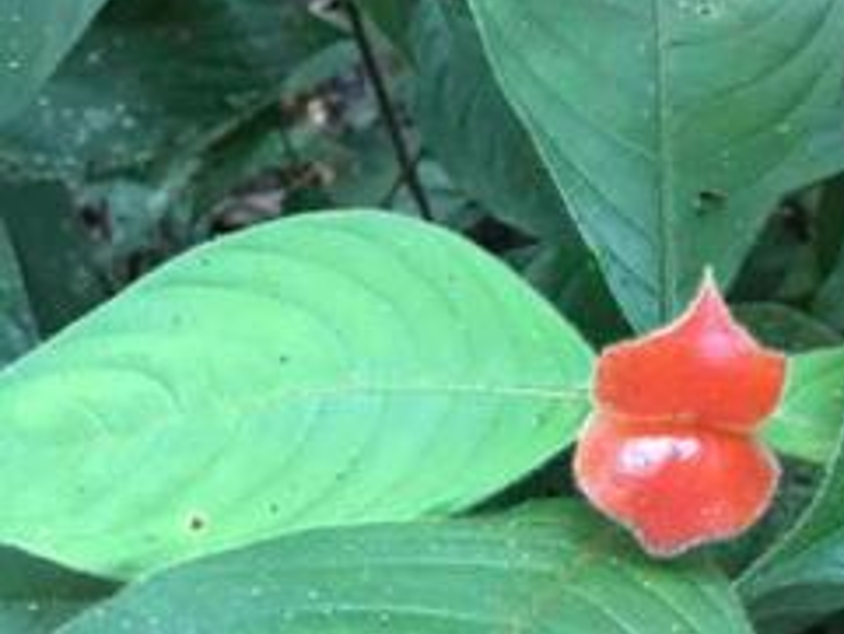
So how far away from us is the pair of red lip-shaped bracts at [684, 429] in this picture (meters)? about 0.698 m
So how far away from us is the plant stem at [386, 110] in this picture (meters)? about 1.005 m
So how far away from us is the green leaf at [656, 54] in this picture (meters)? about 0.781 m
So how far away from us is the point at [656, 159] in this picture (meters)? about 0.774 m
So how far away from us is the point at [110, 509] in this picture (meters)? about 0.708 m
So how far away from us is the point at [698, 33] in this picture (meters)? about 0.786 m
